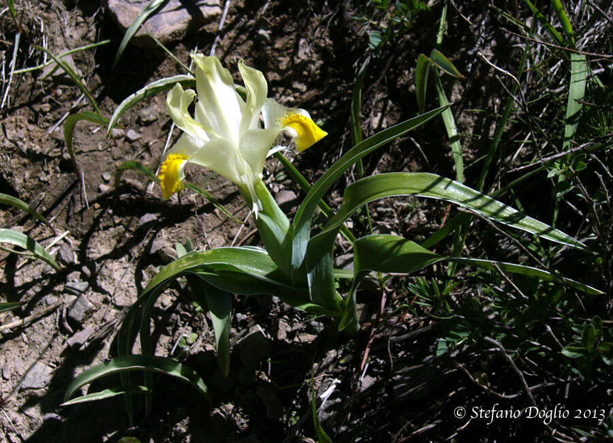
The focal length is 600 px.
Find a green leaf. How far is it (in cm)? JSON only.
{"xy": [443, 193], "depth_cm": 24.0}
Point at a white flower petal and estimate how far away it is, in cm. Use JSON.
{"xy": [218, 97], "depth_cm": 25.6}
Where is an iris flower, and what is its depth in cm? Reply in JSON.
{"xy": [230, 127], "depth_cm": 25.7}
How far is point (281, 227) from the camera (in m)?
0.261
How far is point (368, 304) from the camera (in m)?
0.316
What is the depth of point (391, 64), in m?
0.368
